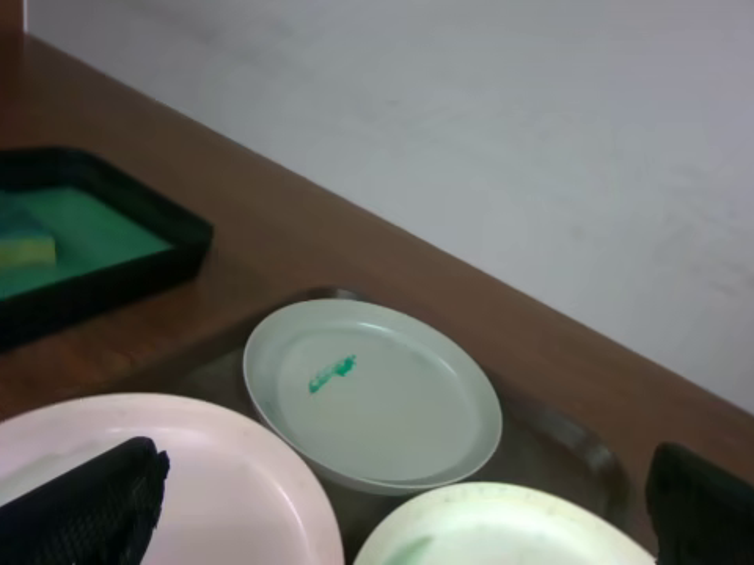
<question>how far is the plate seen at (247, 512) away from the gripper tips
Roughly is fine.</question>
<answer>That's about 8in.</answer>
